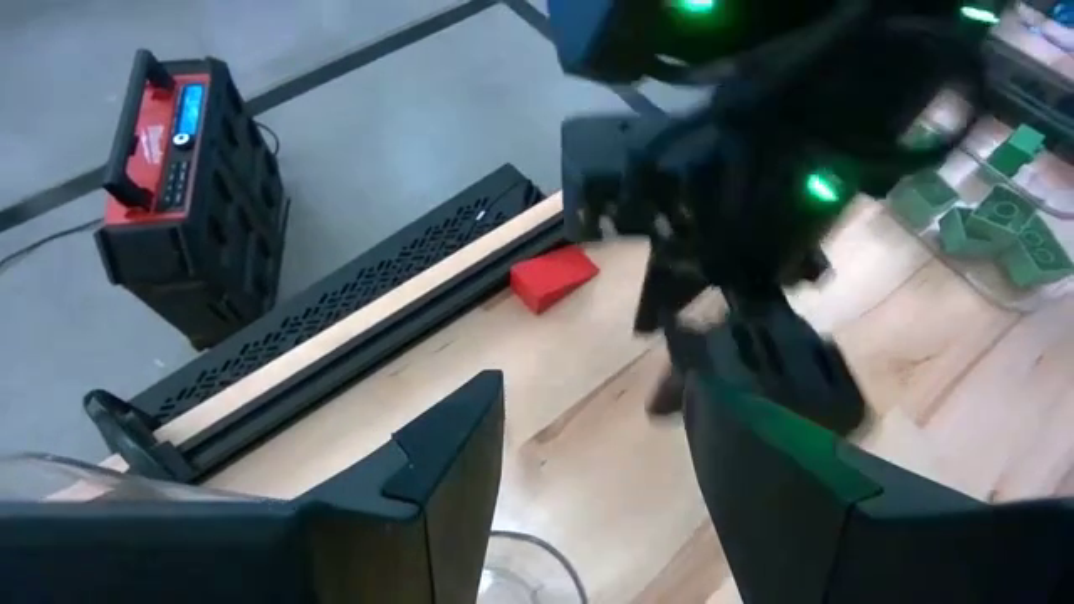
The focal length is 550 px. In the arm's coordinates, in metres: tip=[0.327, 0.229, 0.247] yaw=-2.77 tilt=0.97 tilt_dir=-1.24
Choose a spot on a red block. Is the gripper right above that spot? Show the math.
Red block: at (554, 274)
Spot straight below the gripper: (539, 587)
Offset right in the image ≈ 0.008 m
Offset up in the image ≈ 0.188 m
Image right, in the arm's axes = (cos(yaw), sin(yaw)) = (cos(-2.77), sin(-2.77)) = (-0.932, -0.363)
Image up, in the arm's axes = (-sin(yaw), cos(yaw)) = (0.363, -0.932)
Move = offset right · image right + offset up · image up = 0.008 · (-0.932, -0.363) + 0.188 · (0.363, -0.932) = (0.061, -0.178) m
New position = tip + move = (0.327, 0.229) + (0.061, -0.178) = (0.388, 0.051) m
Length of the move = √(0.061² + (-0.178)²) = 0.188 m
Lined up (within 0.02 m)? 0.188 ≥ 0.02, so no
